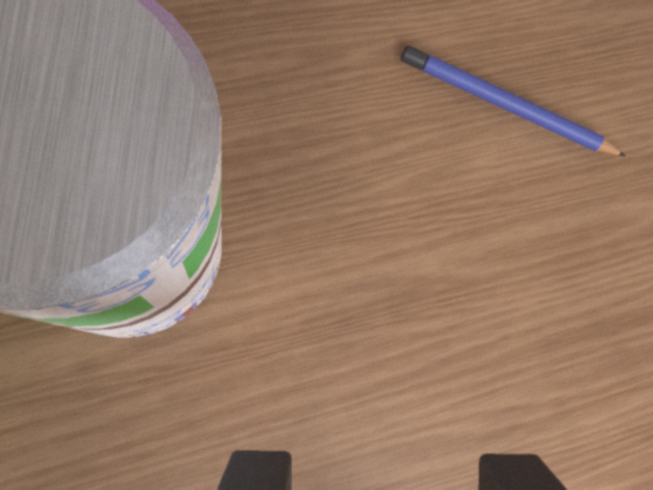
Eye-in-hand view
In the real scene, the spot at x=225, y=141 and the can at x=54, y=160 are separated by 5.4in, point to point.
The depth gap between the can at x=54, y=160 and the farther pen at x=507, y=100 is 6.0in.
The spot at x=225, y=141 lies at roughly 9.1in from the camera.
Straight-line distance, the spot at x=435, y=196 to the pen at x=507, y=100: 2.1in.
